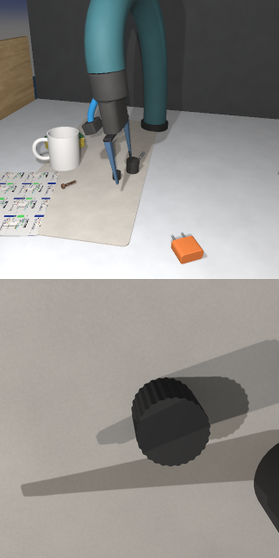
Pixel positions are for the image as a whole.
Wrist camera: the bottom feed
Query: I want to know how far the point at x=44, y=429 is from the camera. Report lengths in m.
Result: From the viewpoint of this photo, the point at x=44, y=429 is 0.125 m away.
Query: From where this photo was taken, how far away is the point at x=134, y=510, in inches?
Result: The depth of the point at x=134, y=510 is 5.4 in.
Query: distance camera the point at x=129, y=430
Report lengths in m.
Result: The depth of the point at x=129, y=430 is 0.127 m.
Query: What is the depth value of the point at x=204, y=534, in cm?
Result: Relative to the camera, the point at x=204, y=534 sits at a depth of 14.3 cm.
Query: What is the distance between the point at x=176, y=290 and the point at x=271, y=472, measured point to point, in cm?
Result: The point at x=271, y=472 lies at a distance from the point at x=176, y=290 of about 5.9 cm.
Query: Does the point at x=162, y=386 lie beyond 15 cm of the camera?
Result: no
